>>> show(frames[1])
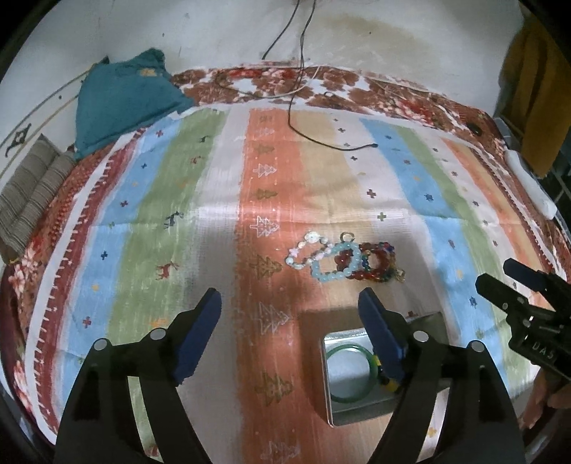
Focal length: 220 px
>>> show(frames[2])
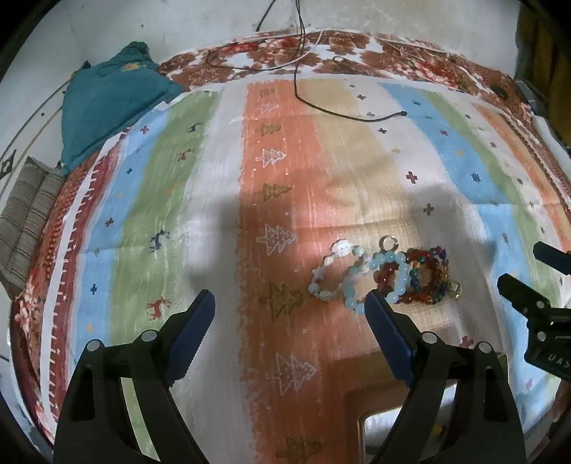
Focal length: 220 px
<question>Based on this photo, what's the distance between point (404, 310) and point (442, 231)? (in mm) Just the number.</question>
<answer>114</answer>
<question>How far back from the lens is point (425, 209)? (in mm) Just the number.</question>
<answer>235</answer>
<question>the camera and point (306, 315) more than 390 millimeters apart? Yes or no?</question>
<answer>No</answer>
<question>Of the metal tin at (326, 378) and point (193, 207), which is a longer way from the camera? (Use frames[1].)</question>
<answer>point (193, 207)</answer>
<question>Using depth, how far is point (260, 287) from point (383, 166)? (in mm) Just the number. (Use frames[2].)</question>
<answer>224</answer>
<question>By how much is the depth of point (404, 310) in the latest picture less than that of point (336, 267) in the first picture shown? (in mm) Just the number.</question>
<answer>101</answer>
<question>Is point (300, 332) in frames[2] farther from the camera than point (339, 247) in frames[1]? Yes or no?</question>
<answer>No</answer>
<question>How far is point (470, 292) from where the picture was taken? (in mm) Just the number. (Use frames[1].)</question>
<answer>269</answer>
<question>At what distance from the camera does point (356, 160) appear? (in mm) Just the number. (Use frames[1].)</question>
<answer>433</answer>
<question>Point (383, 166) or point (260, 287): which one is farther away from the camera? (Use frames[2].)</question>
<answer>point (383, 166)</answer>
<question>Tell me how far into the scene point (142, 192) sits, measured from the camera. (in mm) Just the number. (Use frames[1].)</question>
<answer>340</answer>
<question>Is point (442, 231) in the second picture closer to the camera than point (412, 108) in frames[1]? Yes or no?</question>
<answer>Yes</answer>
